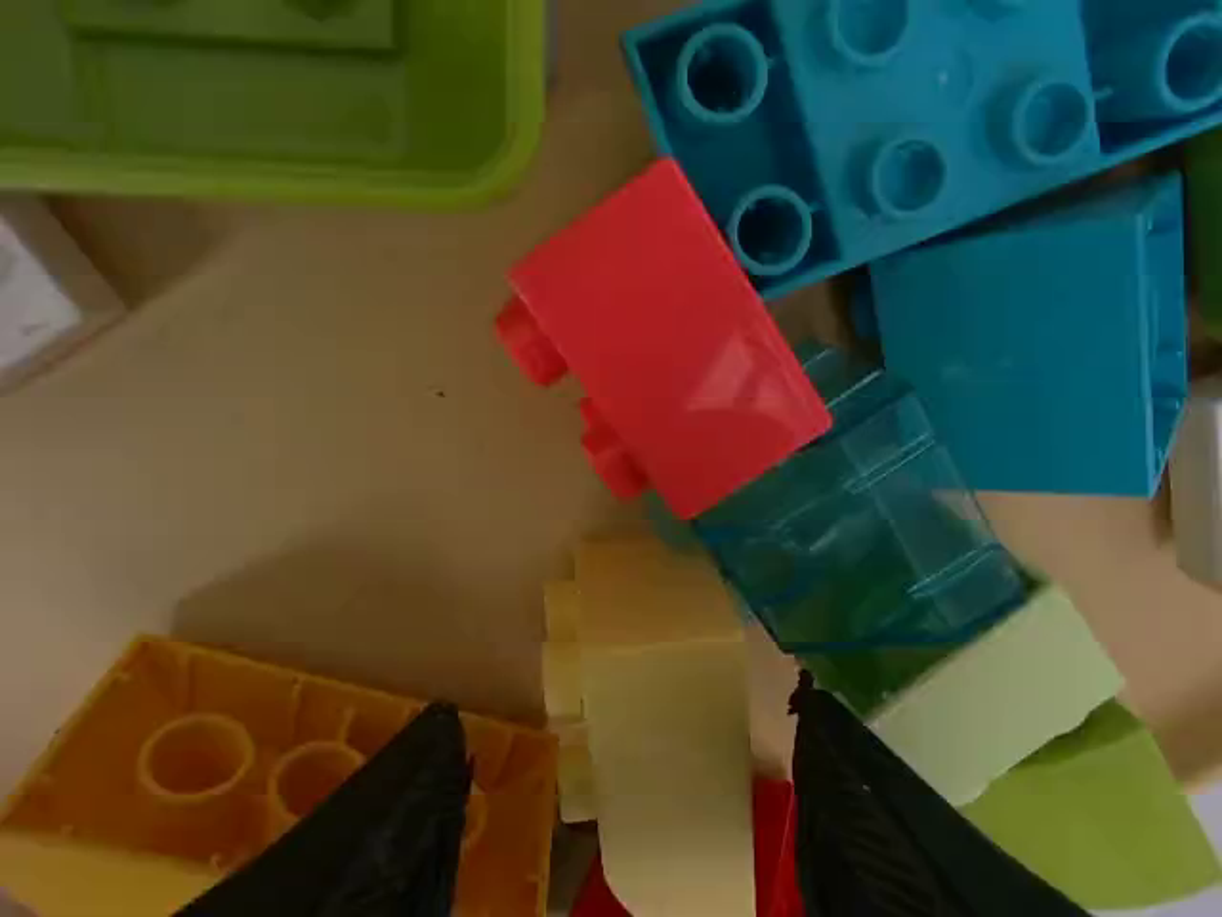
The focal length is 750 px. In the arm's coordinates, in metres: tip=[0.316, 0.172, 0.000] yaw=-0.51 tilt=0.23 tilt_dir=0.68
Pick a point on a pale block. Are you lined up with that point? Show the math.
Pale block: at (671, 765)
Where the gripper would land: (631, 736)
Error right in the picture ≈ 0.004 m
Error up in the picture ≈ 0.001 m
Picture right, in the arm's axes = (cos(yaw), sin(yaw)) = (cos(-0.51), sin(-0.51)) = (0.873, -0.488)
Picture up, in the arm's axes = (-sin(yaw), cos(yaw)) = (0.488, 0.873)
Move = error right · picture right + error up · picture up = 0.004 · (0.873, -0.488) + 0.001 · (0.488, 0.873) = (0.004, -0.001) m
Goal = tip + move = (0.316, 0.172) + (0.004, -0.001) = (0.320, 0.171) m
Length of the move = √(0.004² + (-0.001)²) = 0.004 m
Lined up (within 0.02 m)? 0.004 < 0.02, so yes
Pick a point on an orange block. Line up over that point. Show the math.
Orange block: at (251, 725)
Where the gripper would land: (631, 736)
Error right in the picture ≈ -0.055 m
Error up in the picture ≈ -0.007 m
Picture right, in the arm's axes = (cos(yaw), sin(yaw)) = (cos(-0.51), sin(-0.51)) = (0.873, -0.488)
Picture up, in the arm's axes = (-sin(yaw), cos(yaw)) = (0.488, 0.873)
Move = error right · picture right + error up · picture up = -0.055 · (0.873, -0.488) + (-0.007) · (0.488, 0.873) = (-0.051, 0.021) m
Goal = tip + move = (0.316, 0.172) + (-0.051, 0.021) = (0.265, 0.193) m
Length of the move = √((-0.051)² + 0.021²) = 0.055 m
Lined up to begin with (within 0.02 m)? 0.055 ≥ 0.02, so no
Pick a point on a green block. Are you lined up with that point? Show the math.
Green block: at (993, 696)
Where the gripper would land: (631, 736)
Error right in the picture ≈ 0.044 m
Error up in the picture ≈ 0.007 m
Picture right, in the arm's axes = (cos(yaw), sin(yaw)) = (cos(-0.51), sin(-0.51)) = (0.873, -0.488)
Picture up, in the arm's axes = (-sin(yaw), cos(yaw)) = (0.488, 0.873)
Move = error right · picture right + error up · picture up = 0.044 · (0.873, -0.488) + 0.007 · (0.488, 0.873) = (0.042, -0.015) m
Goal = tip + move = (0.316, 0.172) + (0.042, -0.015) = (0.358, 0.157) m
Length of the move = √(0.042² + (-0.015)²) = 0.045 m
Lined up (within 0.02 m)? 0.045 ≥ 0.02, so no
